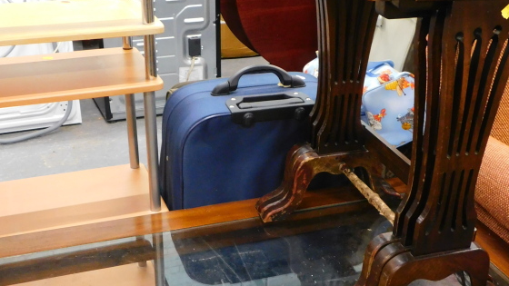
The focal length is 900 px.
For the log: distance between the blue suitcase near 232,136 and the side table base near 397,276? 50 cm
